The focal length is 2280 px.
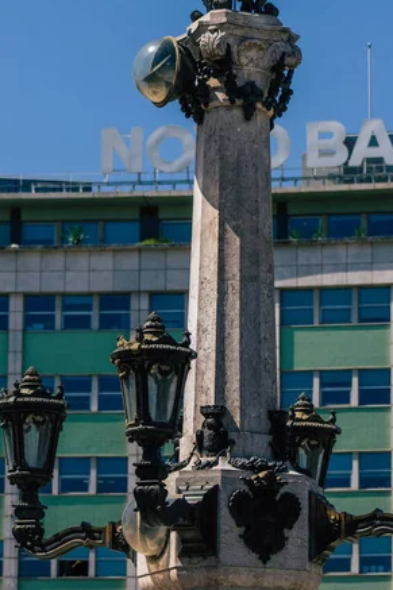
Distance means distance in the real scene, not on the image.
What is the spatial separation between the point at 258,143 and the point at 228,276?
1.49 meters

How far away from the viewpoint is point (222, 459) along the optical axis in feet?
71.5

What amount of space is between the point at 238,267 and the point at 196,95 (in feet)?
6.08

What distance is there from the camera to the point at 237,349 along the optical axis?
22.4 m

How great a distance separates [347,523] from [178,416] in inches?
86.4

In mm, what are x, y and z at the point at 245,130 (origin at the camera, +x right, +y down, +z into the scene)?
(493, -1671, 23126)

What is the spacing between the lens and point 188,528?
70.0 ft

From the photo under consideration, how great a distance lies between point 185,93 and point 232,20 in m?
0.88

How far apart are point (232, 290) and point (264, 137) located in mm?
1722

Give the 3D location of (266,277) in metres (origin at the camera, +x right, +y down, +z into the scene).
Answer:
(0.70, -0.18, 22.85)

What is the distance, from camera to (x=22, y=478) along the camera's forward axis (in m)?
22.4

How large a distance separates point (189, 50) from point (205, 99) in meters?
0.55

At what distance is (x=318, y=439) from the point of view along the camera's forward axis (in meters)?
24.2

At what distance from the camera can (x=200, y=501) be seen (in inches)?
842

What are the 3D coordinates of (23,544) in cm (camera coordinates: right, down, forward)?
(-168, 244, 2227)

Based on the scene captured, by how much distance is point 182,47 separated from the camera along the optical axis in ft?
75.9

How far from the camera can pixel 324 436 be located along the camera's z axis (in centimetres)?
2428

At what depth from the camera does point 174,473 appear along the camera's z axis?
2178cm
